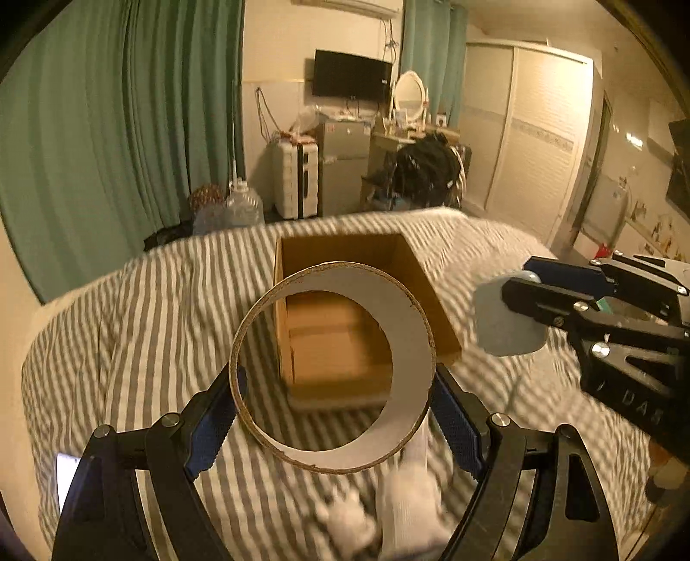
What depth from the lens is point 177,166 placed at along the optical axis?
172.4 cm

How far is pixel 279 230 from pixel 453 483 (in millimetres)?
540

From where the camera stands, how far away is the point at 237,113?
1.642 meters

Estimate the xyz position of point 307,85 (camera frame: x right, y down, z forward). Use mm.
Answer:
(-210, -1712, 1671)

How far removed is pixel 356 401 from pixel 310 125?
6.935 ft

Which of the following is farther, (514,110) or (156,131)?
(514,110)

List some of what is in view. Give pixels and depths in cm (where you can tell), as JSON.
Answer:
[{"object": "wide cardboard ring", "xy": [410, 328]}, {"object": "lit phone screen", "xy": [64, 474]}, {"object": "striped bedcover", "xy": [152, 345], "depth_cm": 25.8}, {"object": "open cardboard box", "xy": [430, 293], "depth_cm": 31.4}]

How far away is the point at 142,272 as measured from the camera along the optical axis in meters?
0.355

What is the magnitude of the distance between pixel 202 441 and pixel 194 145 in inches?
92.32

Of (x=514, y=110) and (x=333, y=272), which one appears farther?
(x=514, y=110)

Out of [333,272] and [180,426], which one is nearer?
[180,426]

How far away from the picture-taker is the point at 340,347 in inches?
14.76

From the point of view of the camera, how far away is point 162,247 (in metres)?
0.450

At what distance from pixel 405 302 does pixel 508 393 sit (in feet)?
0.871

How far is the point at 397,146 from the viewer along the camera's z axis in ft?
6.065

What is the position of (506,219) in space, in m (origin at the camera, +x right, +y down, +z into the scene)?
(1.762, -0.765, 2.212)

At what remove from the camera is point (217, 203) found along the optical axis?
1.794m

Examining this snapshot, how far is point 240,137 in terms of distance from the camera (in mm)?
1776
